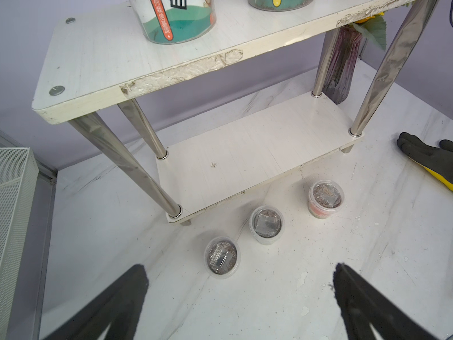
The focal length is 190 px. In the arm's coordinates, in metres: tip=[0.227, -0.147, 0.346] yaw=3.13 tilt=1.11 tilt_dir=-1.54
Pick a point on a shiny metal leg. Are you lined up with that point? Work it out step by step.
Shiny metal leg: at (92, 127)
Where the gripper would land, going straight down: (257, 308)
Gap right in the picture ~ -0.152 m
Gap up in the picture ~ 0.129 m
Picture right, in the arm's axes = (cos(yaw), sin(yaw)) = (cos(3.13), sin(3.13)) = (-1.000, 0.012)
Picture up, in the arm's axes = (-sin(yaw), cos(yaw)) = (-0.012, -1.000)
Move = gap right * picture right + gap up * picture up = -0.152 * (-1.000, 0.012) + 0.129 * (-0.012, -1.000) = (0.150, -0.131) m
Target = tip + move = (0.227, -0.147) + (0.150, -0.131) = (0.377, -0.278) m
Length of the move = sqrt(0.150**2 + (-0.131)**2) = 0.199 m
Lined up (within 0.02 m)? 0.199 >= 0.02, so no
